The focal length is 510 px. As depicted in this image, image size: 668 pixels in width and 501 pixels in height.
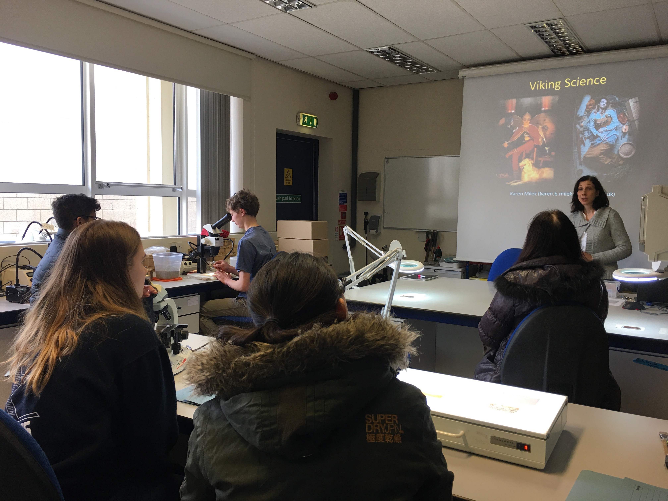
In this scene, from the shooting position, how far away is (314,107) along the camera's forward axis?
19.0ft

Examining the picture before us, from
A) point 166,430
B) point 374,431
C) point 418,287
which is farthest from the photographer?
point 418,287

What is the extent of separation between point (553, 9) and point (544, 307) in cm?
281

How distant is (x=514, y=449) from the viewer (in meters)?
1.21

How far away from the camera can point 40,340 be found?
1240 millimetres

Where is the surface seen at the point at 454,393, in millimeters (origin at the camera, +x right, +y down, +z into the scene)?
(335, 398, 1415)

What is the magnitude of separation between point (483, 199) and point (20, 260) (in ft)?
13.5

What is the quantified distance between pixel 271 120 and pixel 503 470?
4.56 m

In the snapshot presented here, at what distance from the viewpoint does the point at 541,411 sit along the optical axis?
4.21 ft

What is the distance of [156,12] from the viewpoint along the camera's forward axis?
12.6 feet

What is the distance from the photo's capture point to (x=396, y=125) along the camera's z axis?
20.1 ft

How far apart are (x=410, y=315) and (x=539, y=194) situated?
9.12 feet

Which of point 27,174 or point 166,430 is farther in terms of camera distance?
point 27,174

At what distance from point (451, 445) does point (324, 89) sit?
522 centimetres

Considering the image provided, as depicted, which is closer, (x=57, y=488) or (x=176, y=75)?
(x=57, y=488)

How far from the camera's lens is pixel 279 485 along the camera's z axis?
2.82ft

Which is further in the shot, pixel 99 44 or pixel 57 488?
pixel 99 44

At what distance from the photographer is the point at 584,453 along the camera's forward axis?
4.19 feet

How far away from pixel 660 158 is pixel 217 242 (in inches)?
151

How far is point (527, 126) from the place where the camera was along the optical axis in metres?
4.95

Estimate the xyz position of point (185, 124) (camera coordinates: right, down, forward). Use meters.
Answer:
(-1.39, -1.18, 4.76)

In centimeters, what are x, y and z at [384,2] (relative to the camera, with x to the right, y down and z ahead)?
(36, -177, 363)

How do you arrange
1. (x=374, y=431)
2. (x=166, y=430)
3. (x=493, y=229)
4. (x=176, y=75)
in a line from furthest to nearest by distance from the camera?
(x=493, y=229) → (x=176, y=75) → (x=166, y=430) → (x=374, y=431)
